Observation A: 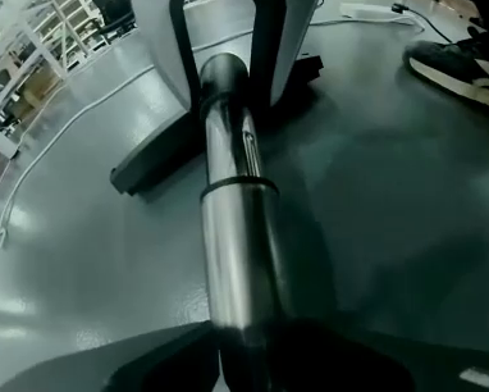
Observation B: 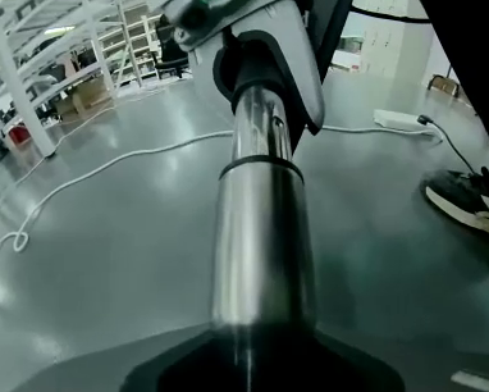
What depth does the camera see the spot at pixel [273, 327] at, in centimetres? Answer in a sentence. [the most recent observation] The camera sees the spot at pixel [273, 327] at a depth of 7.4 cm.
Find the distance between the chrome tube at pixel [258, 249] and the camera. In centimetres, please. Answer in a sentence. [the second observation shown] Looking through the camera, the chrome tube at pixel [258, 249] is about 9.2 cm away.
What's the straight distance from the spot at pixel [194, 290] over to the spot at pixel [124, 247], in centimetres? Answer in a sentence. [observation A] In the real scene, the spot at pixel [194, 290] and the spot at pixel [124, 247] are separated by 9.0 cm, point to point.
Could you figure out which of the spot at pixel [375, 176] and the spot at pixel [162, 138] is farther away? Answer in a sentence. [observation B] Of the spot at pixel [375, 176] and the spot at pixel [162, 138], the one farther from the camera is the spot at pixel [162, 138].
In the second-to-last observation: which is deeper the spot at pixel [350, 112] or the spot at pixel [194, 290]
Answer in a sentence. Checking the spot at pixel [350, 112] against the spot at pixel [194, 290], the farther from the camera turns out to be the spot at pixel [350, 112].
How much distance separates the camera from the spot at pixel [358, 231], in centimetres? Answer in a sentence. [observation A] Measured from the camera, the spot at pixel [358, 231] is 13.4 cm away.
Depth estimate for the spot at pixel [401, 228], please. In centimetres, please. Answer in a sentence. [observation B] Seen from the camera, the spot at pixel [401, 228] lies at a depth of 24.8 cm.
